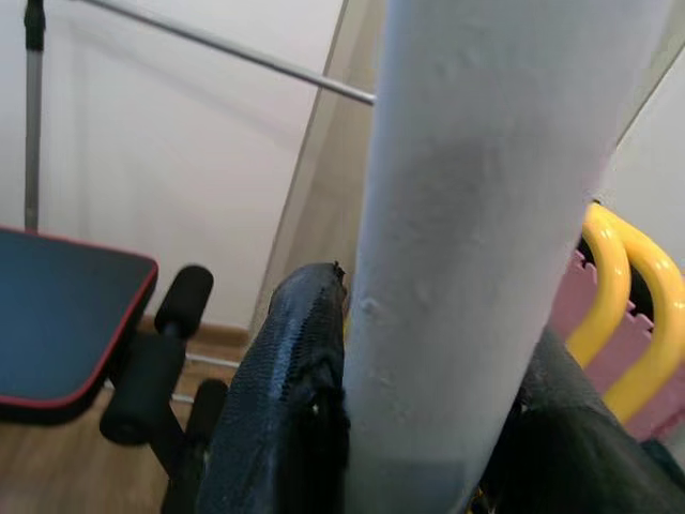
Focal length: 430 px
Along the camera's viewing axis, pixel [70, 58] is 74 centimeters out.
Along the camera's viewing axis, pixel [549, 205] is 6 centimeters out.
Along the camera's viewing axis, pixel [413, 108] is 5 centimeters out.
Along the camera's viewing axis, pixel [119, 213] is 88 centimeters out.
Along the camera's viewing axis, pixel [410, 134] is 6 centimeters out.
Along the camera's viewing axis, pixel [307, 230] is 101 centimeters out.
